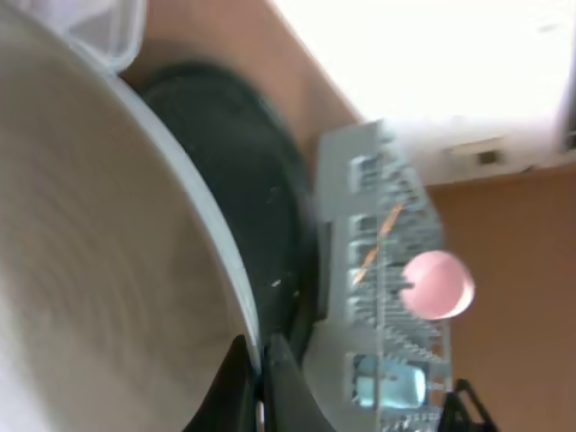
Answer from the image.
Point (270, 147) is how far from the camera? Use cm. Answer: around 49.3 centimetres
Give me the depth of point (334, 88). Use cm. Answer: around 71.3 centimetres
How far is point (401, 223) from where the picture was taken? Use cm. Answer: around 81.0 centimetres
Depth estimate for point (220, 352), please. Use cm. Answer: around 11.5 centimetres
Identify the one closer to the camera: point (172, 383) or point (343, 345). Answer: point (172, 383)
